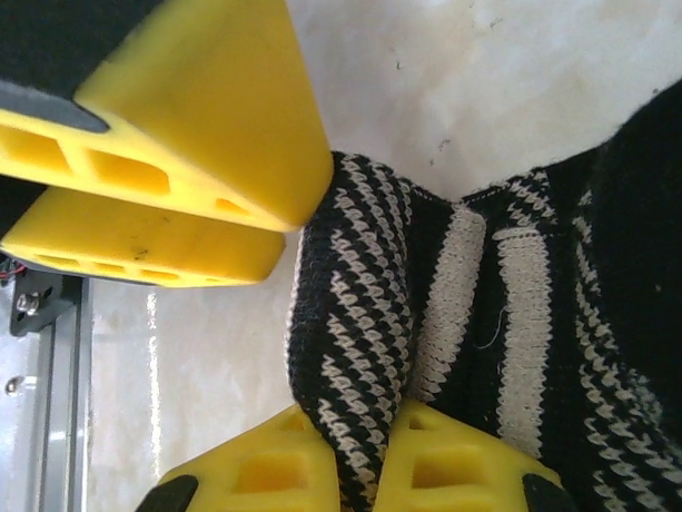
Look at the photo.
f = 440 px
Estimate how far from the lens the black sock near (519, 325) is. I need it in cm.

8.9 cm.

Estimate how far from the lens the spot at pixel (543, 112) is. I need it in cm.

10.8 cm.

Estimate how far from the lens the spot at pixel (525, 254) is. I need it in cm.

9.3 cm.

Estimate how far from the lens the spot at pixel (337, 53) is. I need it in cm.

16.0 cm.

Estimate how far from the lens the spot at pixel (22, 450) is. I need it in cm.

23.4 cm.

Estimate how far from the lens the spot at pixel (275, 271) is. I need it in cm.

15.0 cm.

